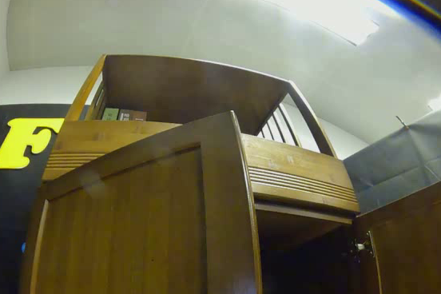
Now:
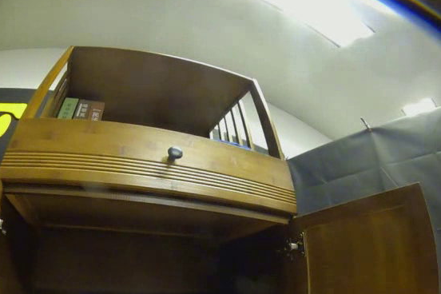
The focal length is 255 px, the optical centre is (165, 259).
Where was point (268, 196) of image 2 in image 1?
[330, 195]
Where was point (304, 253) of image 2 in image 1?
[372, 253]
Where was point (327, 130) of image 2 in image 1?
[362, 134]
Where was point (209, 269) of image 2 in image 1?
[268, 280]
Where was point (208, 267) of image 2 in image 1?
[267, 278]
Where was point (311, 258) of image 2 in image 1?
[380, 258]
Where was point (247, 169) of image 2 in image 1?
[304, 167]
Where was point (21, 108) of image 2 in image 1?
[60, 122]
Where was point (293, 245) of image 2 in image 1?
[360, 246]
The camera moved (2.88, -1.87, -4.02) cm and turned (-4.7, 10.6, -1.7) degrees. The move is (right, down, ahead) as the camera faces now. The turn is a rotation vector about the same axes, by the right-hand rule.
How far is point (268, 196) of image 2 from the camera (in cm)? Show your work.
Match in image 1: (330, 195)
Lens distortion: too large to triangulate
Depth by eye: about 47.0 cm
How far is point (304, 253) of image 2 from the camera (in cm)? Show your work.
Match in image 1: (372, 253)
Lens distortion: too large to triangulate
Depth by eye: about 44.7 cm
